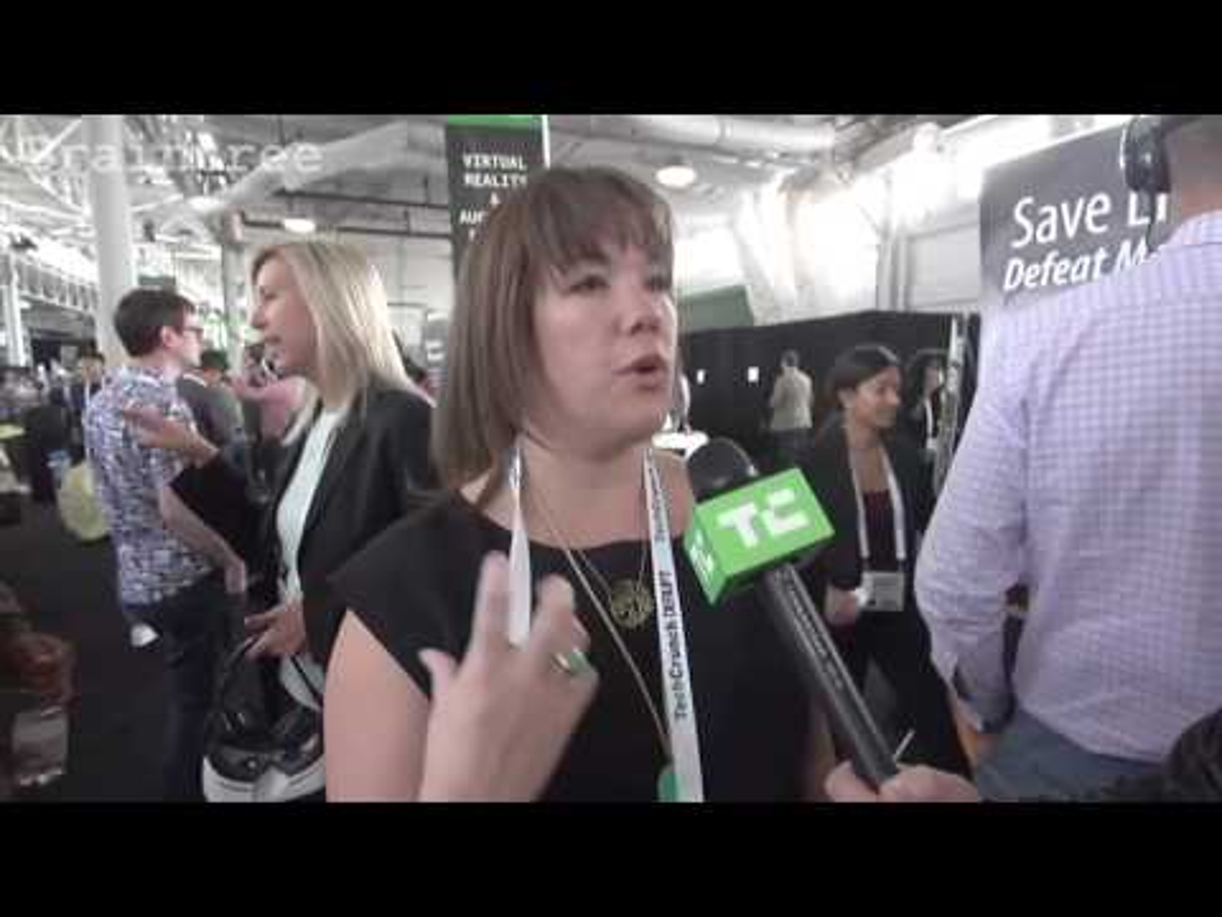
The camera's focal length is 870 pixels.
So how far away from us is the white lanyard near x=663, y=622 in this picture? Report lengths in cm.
70.4 cm
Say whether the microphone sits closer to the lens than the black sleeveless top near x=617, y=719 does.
yes
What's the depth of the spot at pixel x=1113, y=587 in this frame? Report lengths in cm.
97.4 cm
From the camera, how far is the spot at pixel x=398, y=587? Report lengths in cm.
70.8 cm
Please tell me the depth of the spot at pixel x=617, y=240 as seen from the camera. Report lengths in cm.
74.3 cm
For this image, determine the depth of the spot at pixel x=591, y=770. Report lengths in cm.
70.1 cm
